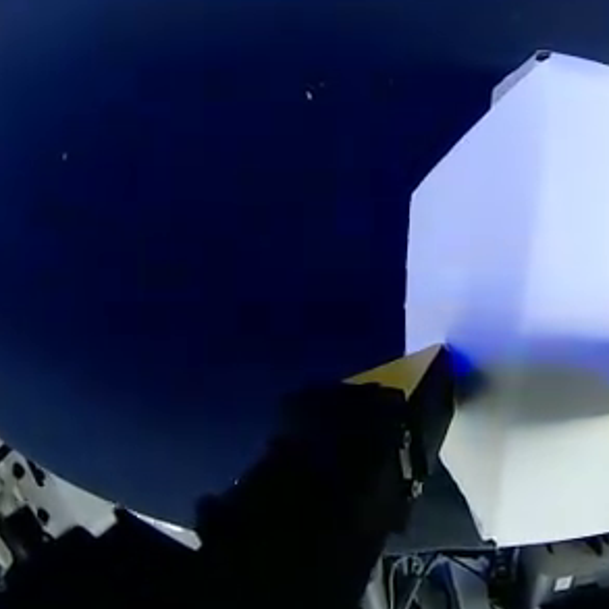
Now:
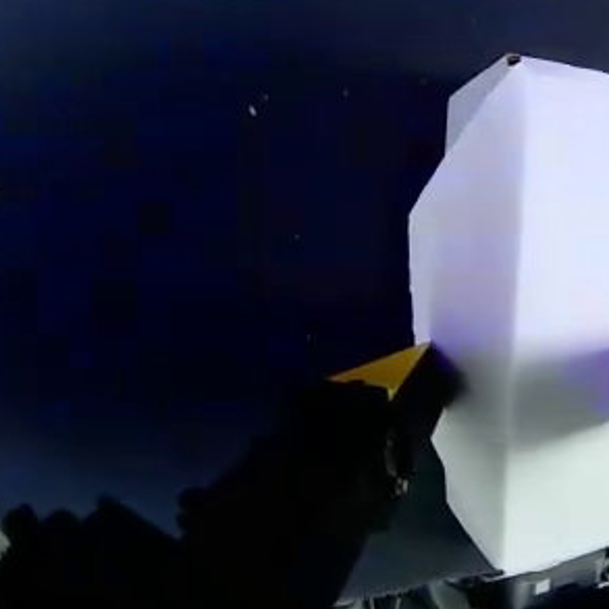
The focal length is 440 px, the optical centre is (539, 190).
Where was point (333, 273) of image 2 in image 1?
[367, 243]
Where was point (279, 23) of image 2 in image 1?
[330, 18]
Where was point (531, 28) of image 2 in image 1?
[567, 28]
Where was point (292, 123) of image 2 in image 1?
[338, 108]
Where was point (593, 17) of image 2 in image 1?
out of view
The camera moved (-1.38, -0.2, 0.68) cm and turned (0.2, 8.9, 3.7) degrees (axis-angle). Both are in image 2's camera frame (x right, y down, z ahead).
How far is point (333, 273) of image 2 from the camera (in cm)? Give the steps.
In image 1: (367, 243)
Lens distortion: too large to triangulate
Depth ≈ 10.9 cm
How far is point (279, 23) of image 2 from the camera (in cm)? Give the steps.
In image 1: (330, 18)
Lens distortion: too large to triangulate
Depth ≈ 9.9 cm
